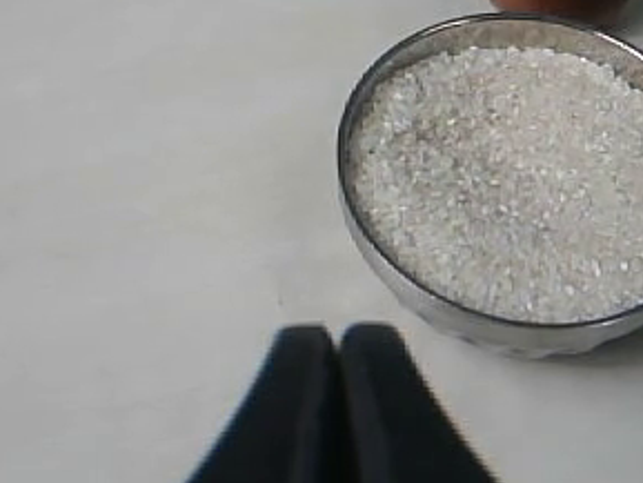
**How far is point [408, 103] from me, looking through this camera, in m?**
about 0.423 meters

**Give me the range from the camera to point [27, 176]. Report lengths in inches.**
about 18.5 inches

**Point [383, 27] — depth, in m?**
about 0.513 meters

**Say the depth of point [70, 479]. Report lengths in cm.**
about 40.4 centimeters

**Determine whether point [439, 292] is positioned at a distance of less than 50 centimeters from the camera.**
yes

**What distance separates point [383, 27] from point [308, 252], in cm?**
about 12.8 centimeters

